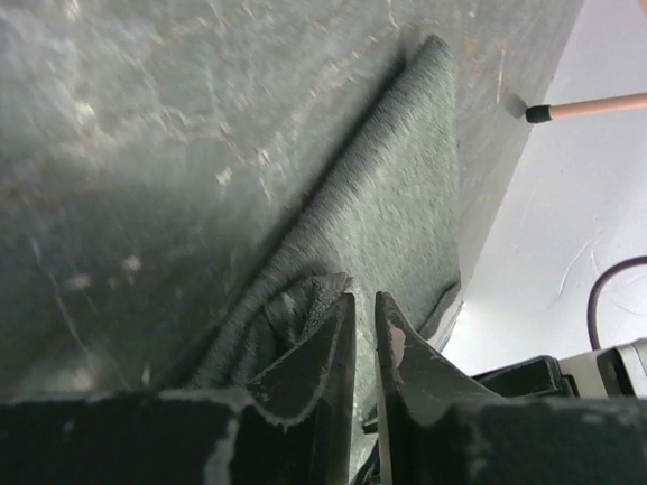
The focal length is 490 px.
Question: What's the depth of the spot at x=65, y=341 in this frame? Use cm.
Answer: 8.8 cm

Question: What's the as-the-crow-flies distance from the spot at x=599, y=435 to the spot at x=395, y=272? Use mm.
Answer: 195 mm

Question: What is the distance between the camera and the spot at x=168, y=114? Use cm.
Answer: 8.6 cm

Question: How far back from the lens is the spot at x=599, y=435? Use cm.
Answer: 3.0 cm

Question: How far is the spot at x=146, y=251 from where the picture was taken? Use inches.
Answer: 3.8 in

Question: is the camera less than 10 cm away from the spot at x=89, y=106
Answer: yes

